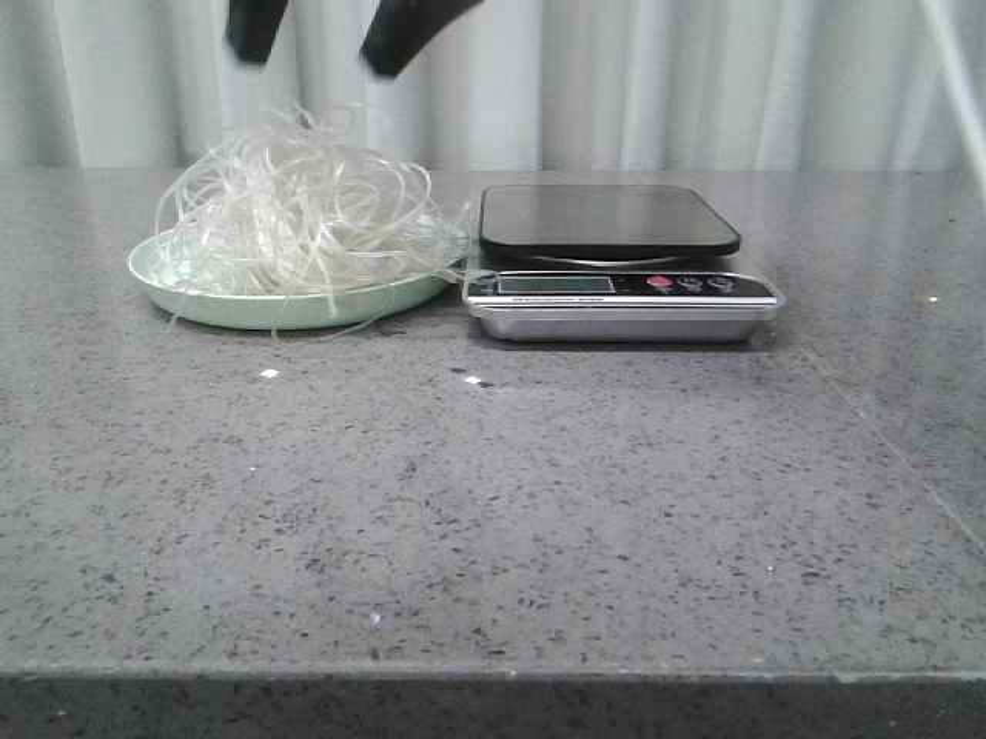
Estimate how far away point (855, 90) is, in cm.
80.0
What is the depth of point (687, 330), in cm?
33.8
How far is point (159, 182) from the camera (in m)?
0.785
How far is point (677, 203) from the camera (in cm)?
83.5
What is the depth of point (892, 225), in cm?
78.2
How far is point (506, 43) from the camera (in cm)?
72.3
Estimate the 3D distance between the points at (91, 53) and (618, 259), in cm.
61.6
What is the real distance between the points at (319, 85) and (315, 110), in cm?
2.5
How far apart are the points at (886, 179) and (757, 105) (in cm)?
15.2
